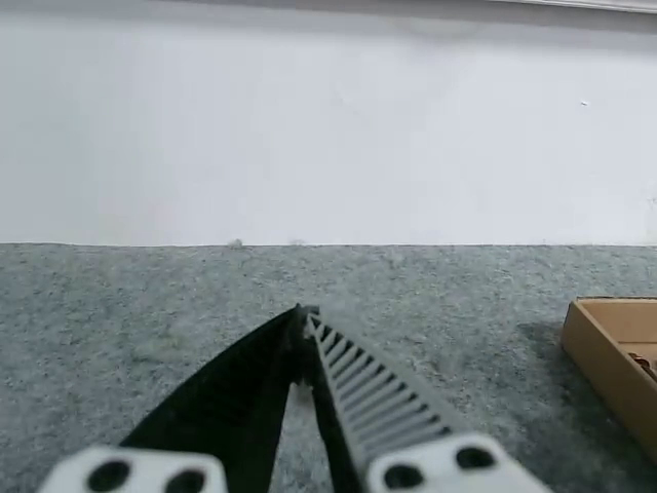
Tell me the distance from the viewpoint to the spot at pixel (331, 165). Roughly is fine. -> About 18 in.
Of the spot at pixel (247, 280) and the spot at pixel (553, 238), is the latter farther from the camera? True or false? -> True.
What's the camera's distance to the spot at pixel (432, 357)? Roughly is fine. -> About 13 in.
